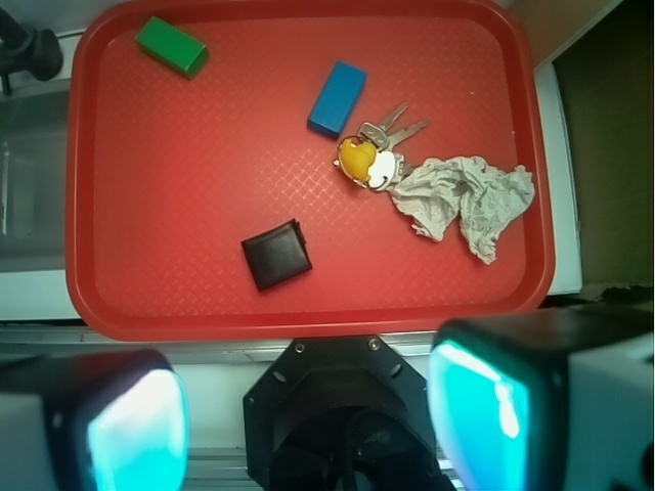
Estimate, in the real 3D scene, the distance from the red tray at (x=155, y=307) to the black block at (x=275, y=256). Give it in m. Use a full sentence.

The segment joining the red tray at (x=155, y=307) and the black block at (x=275, y=256) has a length of 0.114 meters.

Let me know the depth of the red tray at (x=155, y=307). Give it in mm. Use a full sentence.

In this image, the depth of the red tray at (x=155, y=307) is roughly 281 millimeters.

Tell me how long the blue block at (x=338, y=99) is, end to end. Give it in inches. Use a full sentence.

Lengthwise, the blue block at (x=338, y=99) comes in at around 2.6 inches.

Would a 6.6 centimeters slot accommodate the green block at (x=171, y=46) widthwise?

Yes

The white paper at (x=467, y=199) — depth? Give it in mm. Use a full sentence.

The white paper at (x=467, y=199) has a depth from the camera of 269 millimeters.

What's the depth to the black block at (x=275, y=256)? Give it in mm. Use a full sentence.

The black block at (x=275, y=256) is at a depth of 266 millimeters.

